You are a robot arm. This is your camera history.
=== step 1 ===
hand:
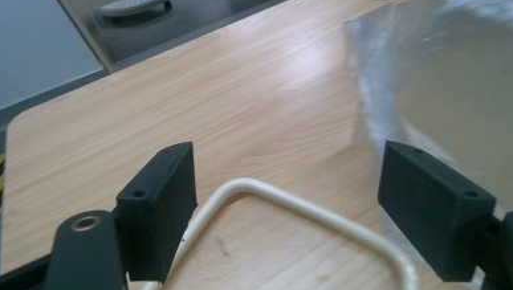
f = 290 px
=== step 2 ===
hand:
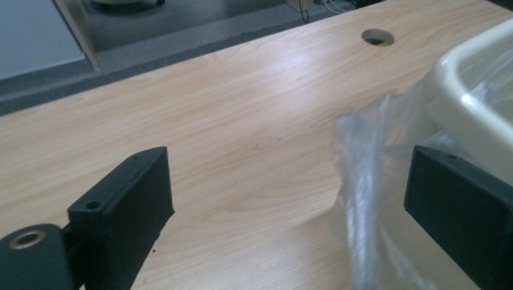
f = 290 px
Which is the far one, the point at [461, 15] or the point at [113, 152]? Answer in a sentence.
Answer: That's the point at [461, 15].
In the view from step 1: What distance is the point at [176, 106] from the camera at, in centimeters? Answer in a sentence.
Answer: I'd estimate 33.5cm.
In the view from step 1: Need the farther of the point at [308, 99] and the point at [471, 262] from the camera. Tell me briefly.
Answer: The point at [308, 99].
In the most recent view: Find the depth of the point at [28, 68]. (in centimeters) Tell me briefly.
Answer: Somewhere near 122.0cm.
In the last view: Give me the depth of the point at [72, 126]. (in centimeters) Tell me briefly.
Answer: Looks like 32.9cm.
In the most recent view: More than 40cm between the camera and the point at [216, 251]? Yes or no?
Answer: no
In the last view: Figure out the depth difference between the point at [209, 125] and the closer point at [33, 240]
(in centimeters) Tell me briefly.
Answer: By about 26.7cm.
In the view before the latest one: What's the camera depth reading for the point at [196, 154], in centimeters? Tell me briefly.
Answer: About 28.6cm from the camera.
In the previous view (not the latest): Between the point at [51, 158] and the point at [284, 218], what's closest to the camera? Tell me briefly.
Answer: the point at [284, 218]
